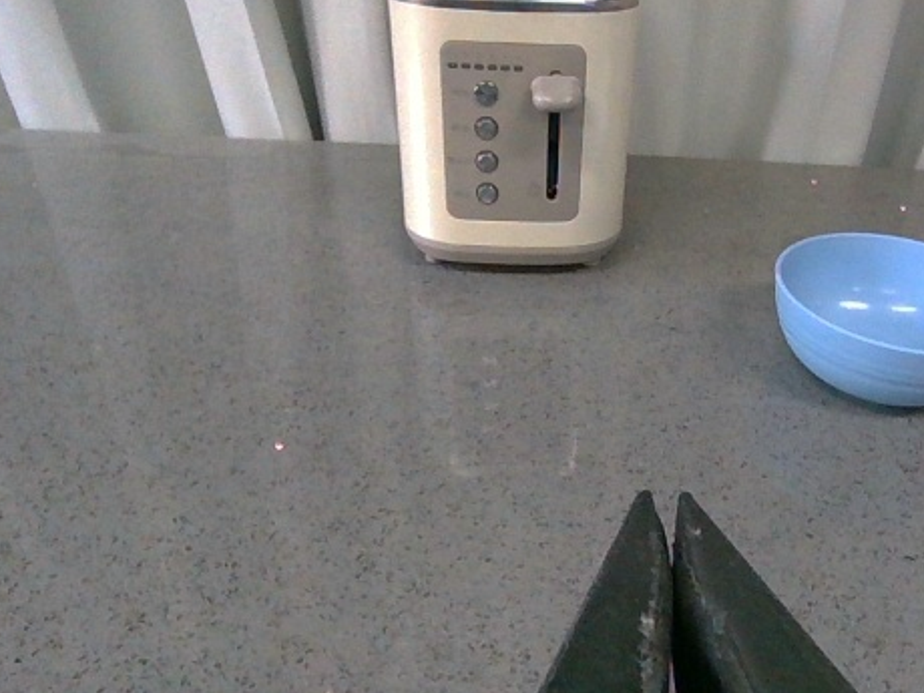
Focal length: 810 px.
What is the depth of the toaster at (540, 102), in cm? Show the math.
Actual size ≈ 14.1 cm
Edge pixels: (398, 102), (629, 102)
Size in pixels = 629 − 398 = 231 px
Depth = focal length × actual size / size in pixels = 810 × 14.1 / 231 = 49.4 cm
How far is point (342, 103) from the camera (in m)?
0.747
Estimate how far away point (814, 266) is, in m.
0.484
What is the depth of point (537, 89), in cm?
46.4
